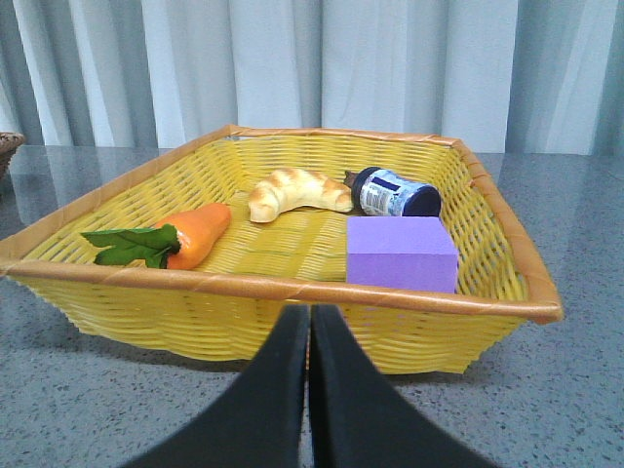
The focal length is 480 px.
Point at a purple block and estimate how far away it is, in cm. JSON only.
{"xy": [404, 253], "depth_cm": 26.3}
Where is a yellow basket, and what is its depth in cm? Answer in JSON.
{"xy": [213, 312], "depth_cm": 24.1}
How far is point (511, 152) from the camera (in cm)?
76.8
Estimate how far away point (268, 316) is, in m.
0.236
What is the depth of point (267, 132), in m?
0.580
